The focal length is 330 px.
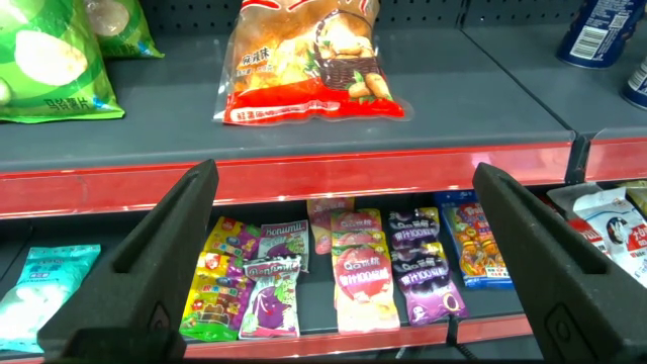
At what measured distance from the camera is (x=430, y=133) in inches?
12.42

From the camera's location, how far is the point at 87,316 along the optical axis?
6.6 cm

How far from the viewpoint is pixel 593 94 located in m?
0.378

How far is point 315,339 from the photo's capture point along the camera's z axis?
59.8 centimetres

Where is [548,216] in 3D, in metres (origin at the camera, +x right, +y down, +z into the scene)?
(0.063, 0.008, 0.093)

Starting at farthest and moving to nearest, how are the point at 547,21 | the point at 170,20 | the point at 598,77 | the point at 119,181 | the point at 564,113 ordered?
1. the point at 547,21
2. the point at 170,20
3. the point at 598,77
4. the point at 564,113
5. the point at 119,181

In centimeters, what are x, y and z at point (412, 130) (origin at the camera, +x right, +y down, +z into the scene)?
(8.8, -5.4, 31.8)

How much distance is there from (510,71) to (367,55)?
0.728 feet

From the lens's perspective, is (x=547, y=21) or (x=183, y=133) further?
(x=547, y=21)

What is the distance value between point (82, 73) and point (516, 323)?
0.762m

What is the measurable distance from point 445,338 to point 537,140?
1.486 ft

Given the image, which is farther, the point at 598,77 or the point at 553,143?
the point at 598,77

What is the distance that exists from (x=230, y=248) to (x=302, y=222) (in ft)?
0.537

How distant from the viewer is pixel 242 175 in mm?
293

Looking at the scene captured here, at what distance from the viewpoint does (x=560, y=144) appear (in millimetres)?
318

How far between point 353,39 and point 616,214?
0.761 meters

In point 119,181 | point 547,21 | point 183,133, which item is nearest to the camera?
point 119,181

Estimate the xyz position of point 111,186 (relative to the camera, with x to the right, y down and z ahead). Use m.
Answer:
(-0.182, -0.001, 0.292)

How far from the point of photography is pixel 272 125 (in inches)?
12.72

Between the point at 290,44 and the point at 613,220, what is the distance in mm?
794

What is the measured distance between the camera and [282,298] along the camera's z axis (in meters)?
0.611

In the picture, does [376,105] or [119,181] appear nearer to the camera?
[119,181]

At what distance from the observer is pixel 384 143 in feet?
0.998
